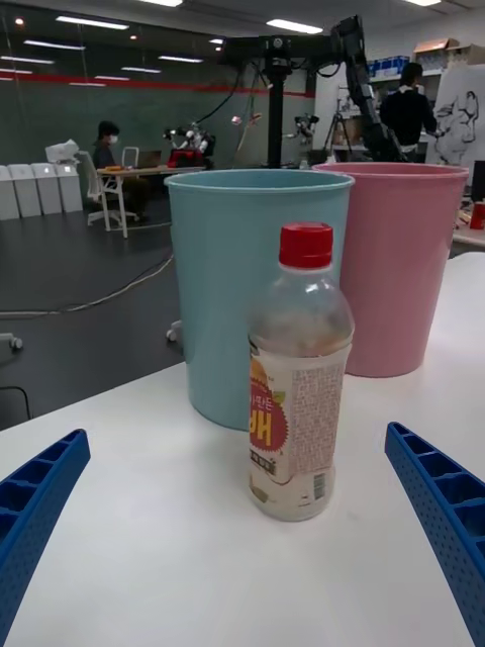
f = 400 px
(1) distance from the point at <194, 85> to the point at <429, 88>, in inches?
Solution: Around 155.2 inches.
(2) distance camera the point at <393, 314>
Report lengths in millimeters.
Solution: 422 millimeters or so.
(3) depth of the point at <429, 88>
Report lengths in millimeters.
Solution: 6151 millimeters, roughly.
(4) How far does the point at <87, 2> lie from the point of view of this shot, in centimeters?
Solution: The point at <87, 2> sits about 534.8 centimeters away.
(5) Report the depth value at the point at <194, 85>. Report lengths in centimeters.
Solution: About 705.1 centimeters from the camera.
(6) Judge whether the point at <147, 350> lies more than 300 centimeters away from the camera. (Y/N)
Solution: N
